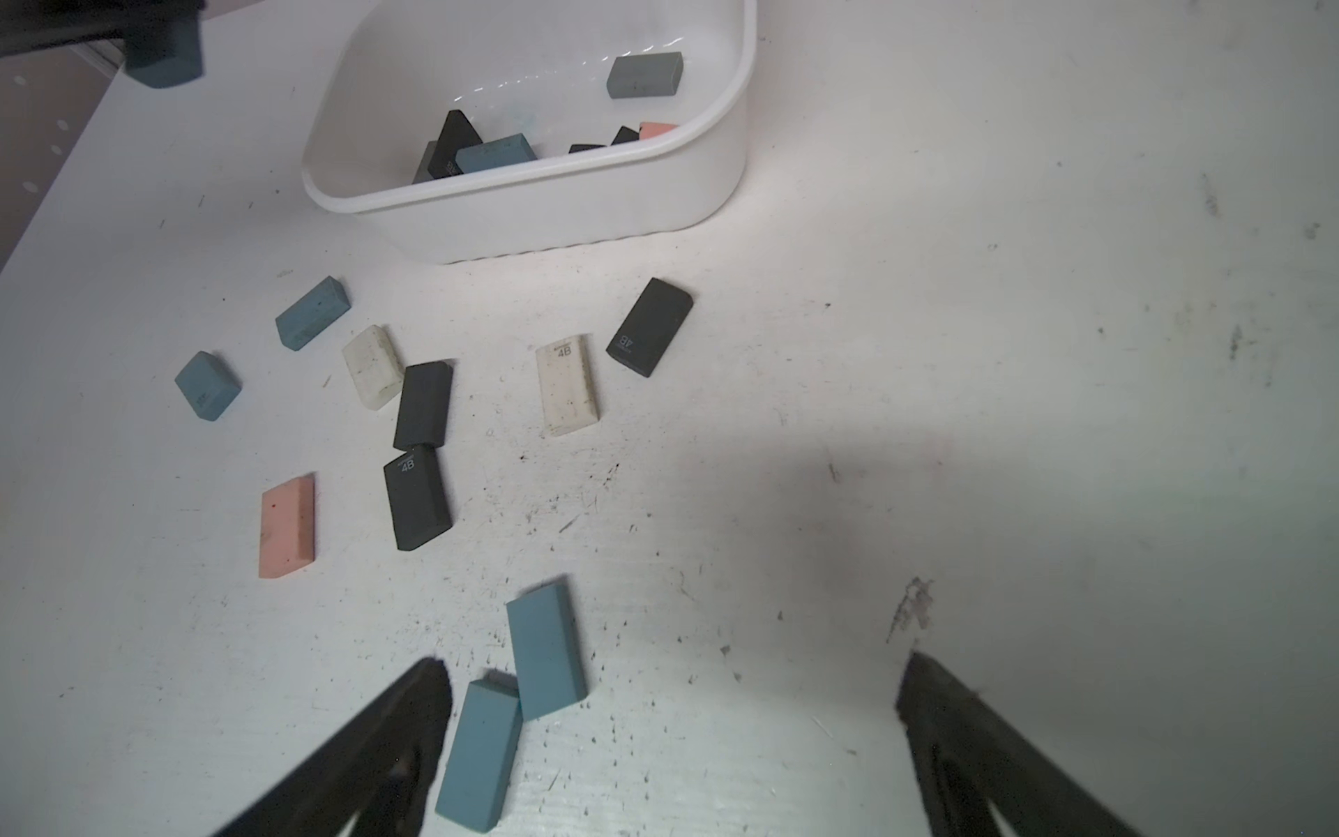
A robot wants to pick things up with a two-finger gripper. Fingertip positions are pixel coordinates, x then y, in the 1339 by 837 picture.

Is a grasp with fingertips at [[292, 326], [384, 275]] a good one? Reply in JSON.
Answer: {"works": false, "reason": "finger_hits_object"}

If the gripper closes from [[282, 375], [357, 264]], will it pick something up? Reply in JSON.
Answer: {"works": false, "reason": "blocked"}

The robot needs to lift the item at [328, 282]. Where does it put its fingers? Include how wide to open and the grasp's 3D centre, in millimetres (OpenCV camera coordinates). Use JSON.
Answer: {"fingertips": [[310, 282], [333, 349]], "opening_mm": 64, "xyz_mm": [-230, -62, 309]}

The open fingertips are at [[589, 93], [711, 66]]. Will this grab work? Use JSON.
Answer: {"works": true}

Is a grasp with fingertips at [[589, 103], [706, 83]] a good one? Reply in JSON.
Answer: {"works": true}

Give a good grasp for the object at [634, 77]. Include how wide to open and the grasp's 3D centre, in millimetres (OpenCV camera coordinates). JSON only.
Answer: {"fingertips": [[596, 80], [702, 87]], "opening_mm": 78, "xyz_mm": [-16, -199, 303]}

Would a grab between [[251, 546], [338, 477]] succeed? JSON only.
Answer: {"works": true}

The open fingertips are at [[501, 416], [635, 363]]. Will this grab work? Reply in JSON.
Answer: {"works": false, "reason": "blocked"}

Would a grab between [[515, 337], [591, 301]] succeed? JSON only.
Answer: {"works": false, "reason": "misses"}

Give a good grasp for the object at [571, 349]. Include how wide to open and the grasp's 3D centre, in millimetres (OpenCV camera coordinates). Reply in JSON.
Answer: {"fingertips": [[545, 330], [595, 456]], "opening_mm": 77, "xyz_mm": [-53, -12, 244]}

